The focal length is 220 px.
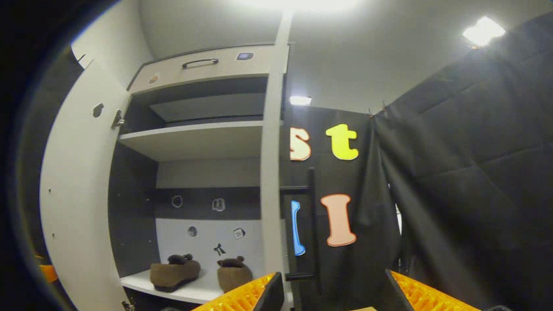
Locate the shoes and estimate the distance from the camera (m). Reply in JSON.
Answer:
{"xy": [173, 273], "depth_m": 0.410}

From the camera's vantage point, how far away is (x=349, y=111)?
4.187ft

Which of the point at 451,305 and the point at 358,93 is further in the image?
the point at 358,93

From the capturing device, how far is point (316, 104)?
4.146 ft

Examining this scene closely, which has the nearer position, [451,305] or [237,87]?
[451,305]

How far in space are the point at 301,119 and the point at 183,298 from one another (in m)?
1.12

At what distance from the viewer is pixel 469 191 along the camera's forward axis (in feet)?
1.68

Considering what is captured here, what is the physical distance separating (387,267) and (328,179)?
62.9cm

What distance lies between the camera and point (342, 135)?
1.20 metres

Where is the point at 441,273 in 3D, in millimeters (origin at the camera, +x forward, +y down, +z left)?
(539, 549, -656)

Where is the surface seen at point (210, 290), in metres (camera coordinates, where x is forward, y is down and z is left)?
(0.412, 0.359, 0.194)

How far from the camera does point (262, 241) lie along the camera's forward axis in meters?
0.63

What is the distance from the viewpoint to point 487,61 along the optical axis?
417 millimetres

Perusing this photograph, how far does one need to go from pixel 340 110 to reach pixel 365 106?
0.18m

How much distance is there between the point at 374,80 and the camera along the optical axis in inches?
51.33

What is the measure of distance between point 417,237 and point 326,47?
158.6cm

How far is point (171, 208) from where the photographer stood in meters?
0.68
